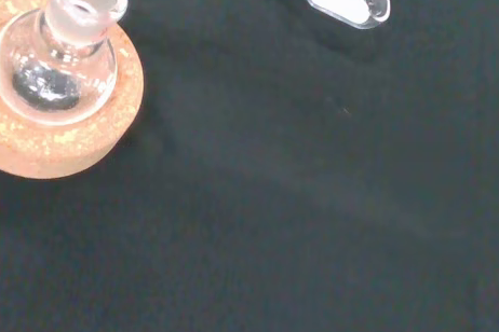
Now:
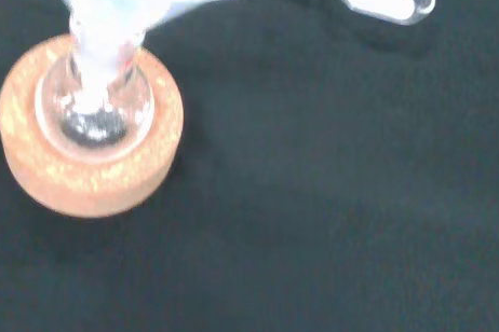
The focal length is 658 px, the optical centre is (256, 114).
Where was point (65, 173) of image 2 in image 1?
[15, 132]
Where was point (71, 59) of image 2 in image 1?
[42, 18]
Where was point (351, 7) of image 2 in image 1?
[311, 3]
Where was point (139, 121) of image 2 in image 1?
[101, 90]
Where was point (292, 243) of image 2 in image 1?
[230, 226]
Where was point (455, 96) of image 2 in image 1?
[396, 103]
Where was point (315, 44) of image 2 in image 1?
[273, 34]
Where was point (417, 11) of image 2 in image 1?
[372, 18]
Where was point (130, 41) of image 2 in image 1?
[110, 12]
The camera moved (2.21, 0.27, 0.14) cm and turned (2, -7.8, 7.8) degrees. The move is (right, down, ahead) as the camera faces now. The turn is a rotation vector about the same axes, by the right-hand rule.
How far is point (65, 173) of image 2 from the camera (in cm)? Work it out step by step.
In image 1: (15, 132)
Lens distortion: small
With the camera's turn undone = (15, 132) rotated by (-2, 7.8, -7.8) degrees = (118, 179)
Disparity in x = 118 - 65 = 53 px
Pixels from centre = 118 - 256 = -138 px
Depth = (focal length * move right - pixels from centre * move ahead) / disparity = (658 * 2.21 - (-138) * 0.14) / 53 = (1454.18 - (-19.32)) / 53 = 1473.5 / 53 = 27.8 cm
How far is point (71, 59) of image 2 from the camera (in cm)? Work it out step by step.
In image 1: (42, 18)
Lens distortion: small
With the camera's turn undone = (42, 18) rotated by (-2, 7.8, -7.8) degrees = (129, 67)
Disparity in x = 129 - 71 = 58 px
Pixels from centre = 129 - 256 = -127 px
Depth = (focal length * move right - pixels from centre * move ahead) / disparity = (658 * 2.21 - (-127) * 0.14) / 58 = (1454.18 - (-17.78)) / 58 = 1471.96 / 58 = 25.4 cm
